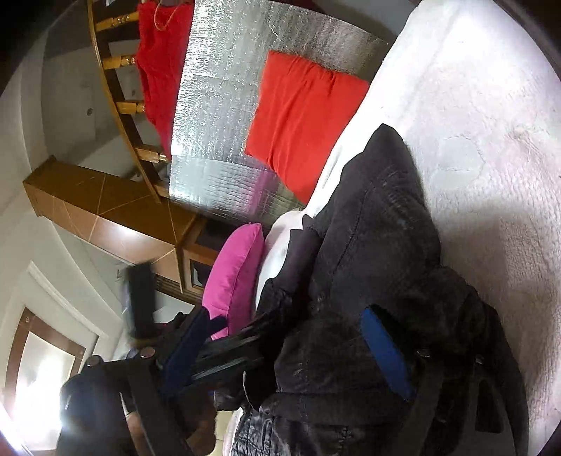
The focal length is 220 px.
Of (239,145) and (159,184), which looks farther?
(159,184)

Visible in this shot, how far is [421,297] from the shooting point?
0.093 metres

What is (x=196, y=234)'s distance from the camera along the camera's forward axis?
3.304ft

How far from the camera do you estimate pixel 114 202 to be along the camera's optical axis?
3.144 feet

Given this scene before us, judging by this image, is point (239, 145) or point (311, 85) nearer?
point (311, 85)

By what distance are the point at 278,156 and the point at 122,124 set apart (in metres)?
0.854

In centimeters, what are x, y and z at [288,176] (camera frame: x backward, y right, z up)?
(-64.8, 1.4, 21.4)

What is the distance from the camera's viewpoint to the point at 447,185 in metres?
0.107

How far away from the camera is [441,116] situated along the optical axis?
0.114 metres

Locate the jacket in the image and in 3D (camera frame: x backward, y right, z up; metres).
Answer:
(368, 246), at (-0.146, 0.061, 0.000)

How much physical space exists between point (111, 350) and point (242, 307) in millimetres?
4496

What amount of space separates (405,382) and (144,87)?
3.522 ft

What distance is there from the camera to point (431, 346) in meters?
0.072

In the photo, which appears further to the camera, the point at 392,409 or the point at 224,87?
the point at 224,87

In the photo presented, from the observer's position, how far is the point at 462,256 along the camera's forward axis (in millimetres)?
86

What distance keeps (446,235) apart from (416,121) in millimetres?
125

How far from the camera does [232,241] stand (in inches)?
23.94

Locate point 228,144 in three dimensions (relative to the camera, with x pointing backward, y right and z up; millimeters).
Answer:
(-762, -217, 397)

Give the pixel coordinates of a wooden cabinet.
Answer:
(116,210)
